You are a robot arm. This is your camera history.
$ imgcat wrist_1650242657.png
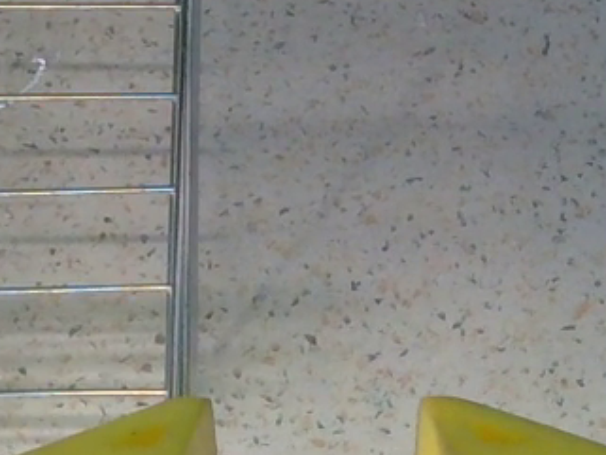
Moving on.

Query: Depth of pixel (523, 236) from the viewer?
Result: 25.3 cm
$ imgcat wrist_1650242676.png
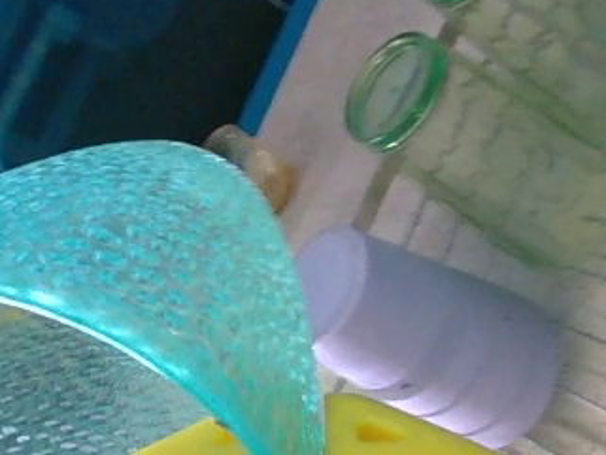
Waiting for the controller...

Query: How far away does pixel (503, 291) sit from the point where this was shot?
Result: 39.4 cm
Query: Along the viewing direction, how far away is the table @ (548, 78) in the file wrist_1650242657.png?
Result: 25.8 cm
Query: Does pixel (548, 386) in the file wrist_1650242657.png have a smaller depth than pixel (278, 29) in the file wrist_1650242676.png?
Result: yep
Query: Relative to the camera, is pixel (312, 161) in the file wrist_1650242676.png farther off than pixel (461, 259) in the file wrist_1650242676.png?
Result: yep
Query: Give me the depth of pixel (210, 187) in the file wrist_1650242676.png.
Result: 11.4 cm
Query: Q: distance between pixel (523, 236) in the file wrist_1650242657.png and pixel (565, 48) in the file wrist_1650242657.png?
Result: 7.0 cm
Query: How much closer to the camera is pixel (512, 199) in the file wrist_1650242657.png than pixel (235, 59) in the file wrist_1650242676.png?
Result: 61.3 cm
